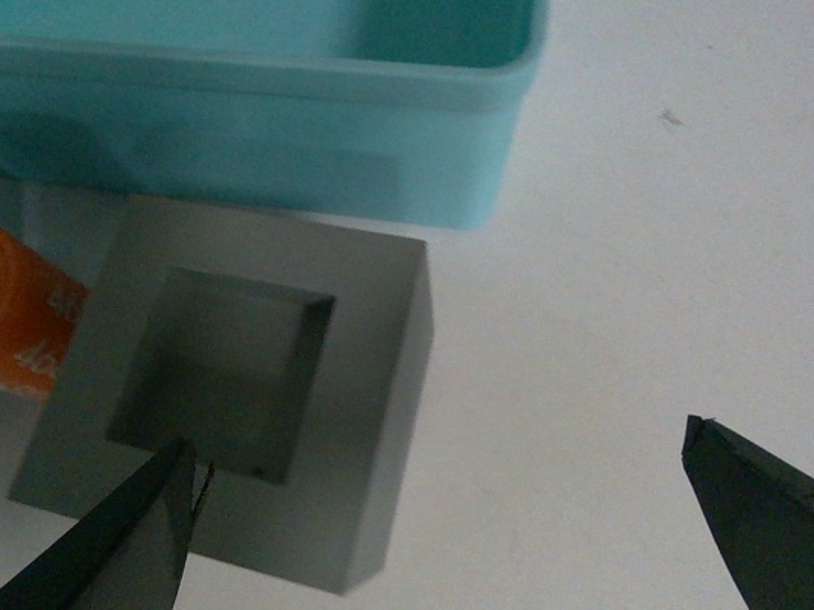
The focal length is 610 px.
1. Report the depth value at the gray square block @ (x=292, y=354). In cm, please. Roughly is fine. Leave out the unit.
17
